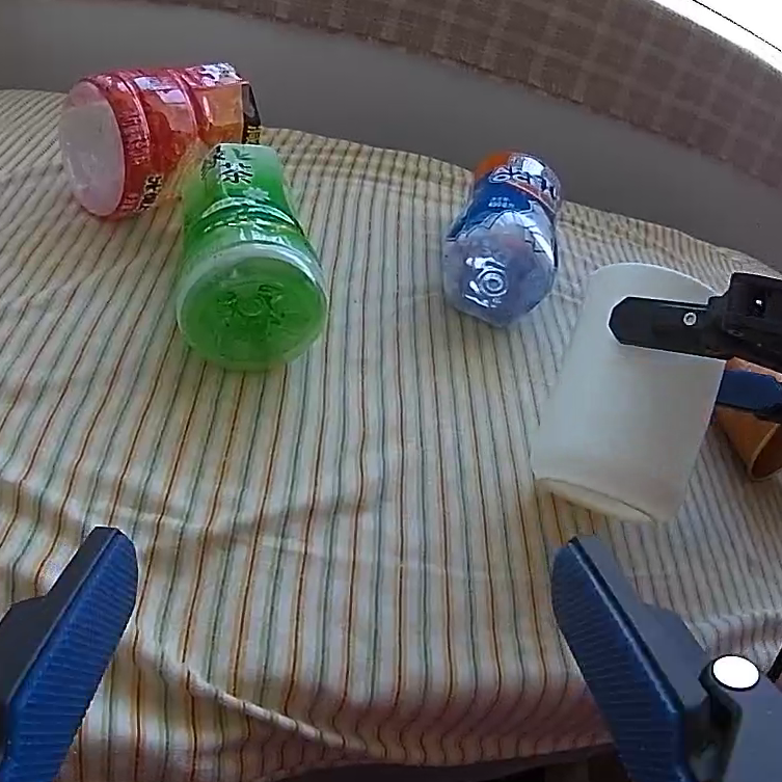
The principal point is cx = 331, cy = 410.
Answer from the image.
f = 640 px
Q1. What are the camera-frame x, y, z coordinates of the white cup, in centimeters? The axes are x right, y down, z forward.
A1. (11.1, 1.5, 22.8)

